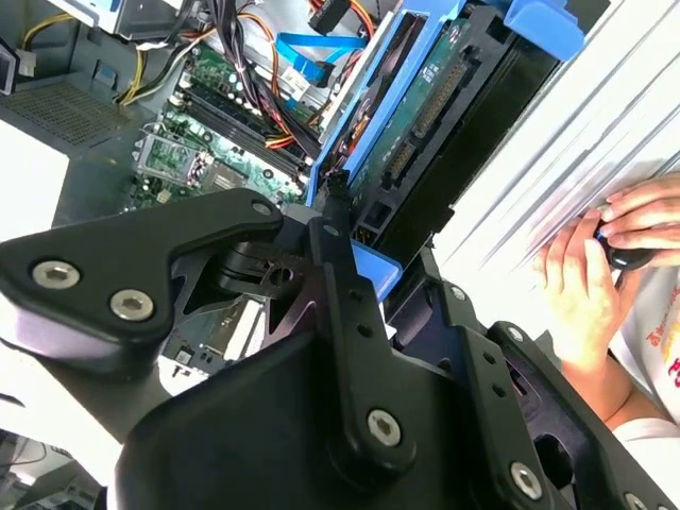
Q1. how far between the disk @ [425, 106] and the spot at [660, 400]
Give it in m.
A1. Between the disk @ [425, 106] and the spot at [660, 400], the distance is 0.686 metres.

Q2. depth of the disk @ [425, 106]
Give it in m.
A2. The disk @ [425, 106] is at a depth of 0.115 metres.

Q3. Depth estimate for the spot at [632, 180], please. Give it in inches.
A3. In camera coordinates, the spot at [632, 180] has a depth of 17.8 inches.

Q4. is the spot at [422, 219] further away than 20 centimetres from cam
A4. no

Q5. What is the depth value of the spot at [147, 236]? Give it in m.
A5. The spot at [147, 236] lies at roughly 0.080 metres from the camera.

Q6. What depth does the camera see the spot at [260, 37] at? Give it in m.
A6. The camera is separated from the spot at [260, 37] by 0.411 metres.

